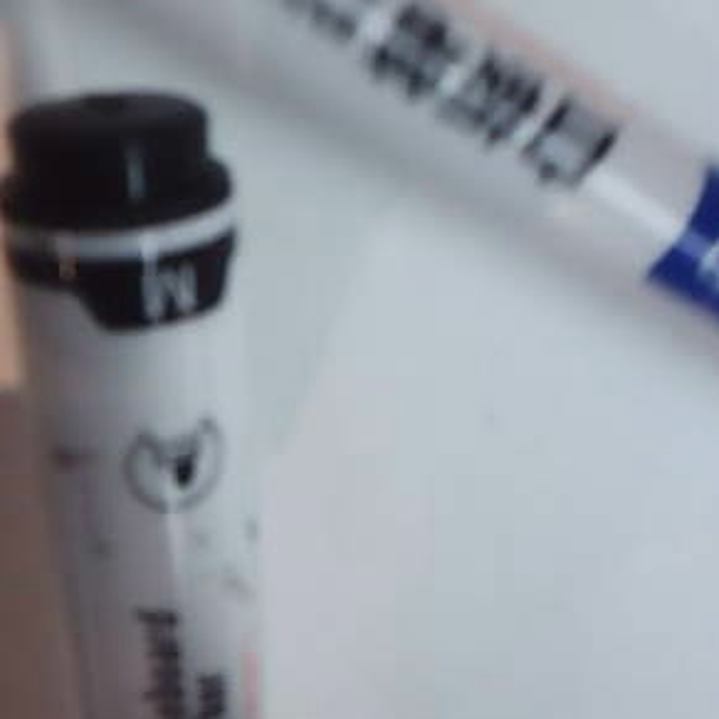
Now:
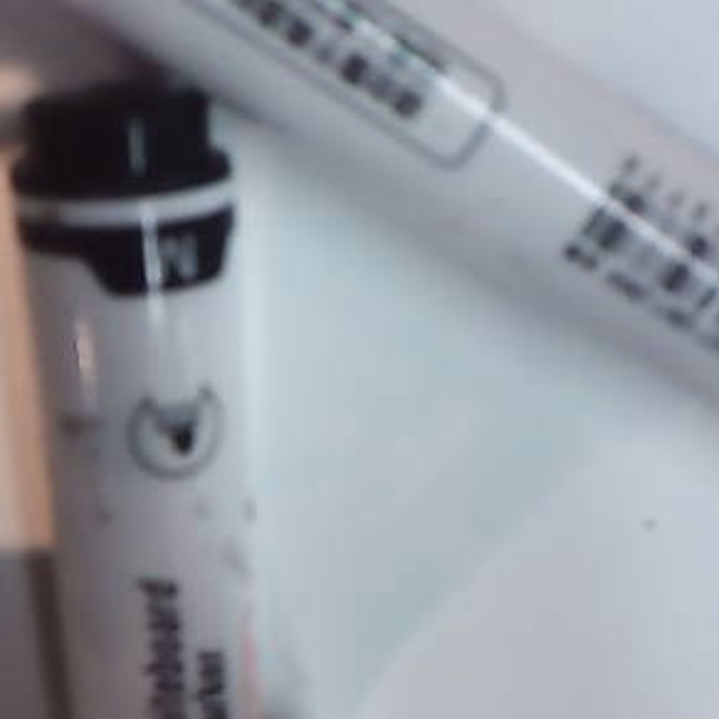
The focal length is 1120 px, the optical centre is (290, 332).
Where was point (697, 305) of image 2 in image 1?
moved
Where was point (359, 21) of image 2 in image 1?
moved
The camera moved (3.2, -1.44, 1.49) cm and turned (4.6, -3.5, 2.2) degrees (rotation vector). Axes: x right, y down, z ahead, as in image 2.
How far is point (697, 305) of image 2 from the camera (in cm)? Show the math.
In image 1: it moved, so can't triangulate
Depth by eye ≈ 7.5 cm
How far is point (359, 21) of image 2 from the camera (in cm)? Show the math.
In image 1: it moved, so can't triangulate
Depth by eye ≈ 6.8 cm
